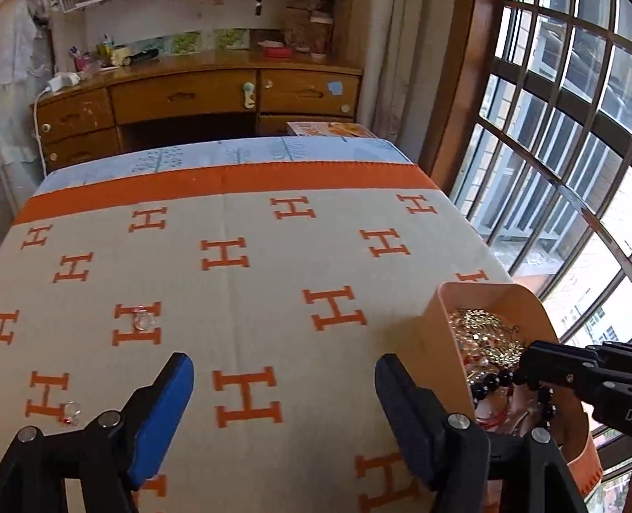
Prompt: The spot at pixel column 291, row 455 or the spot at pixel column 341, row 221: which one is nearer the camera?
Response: spot at pixel column 291, row 455

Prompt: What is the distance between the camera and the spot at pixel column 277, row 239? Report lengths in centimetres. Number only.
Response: 32.1

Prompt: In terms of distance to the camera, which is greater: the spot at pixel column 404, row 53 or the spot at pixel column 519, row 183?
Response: spot at pixel column 404, row 53

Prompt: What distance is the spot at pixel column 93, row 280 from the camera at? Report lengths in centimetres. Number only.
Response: 25.0

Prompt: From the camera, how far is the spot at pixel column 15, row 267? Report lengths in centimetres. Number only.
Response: 24.1

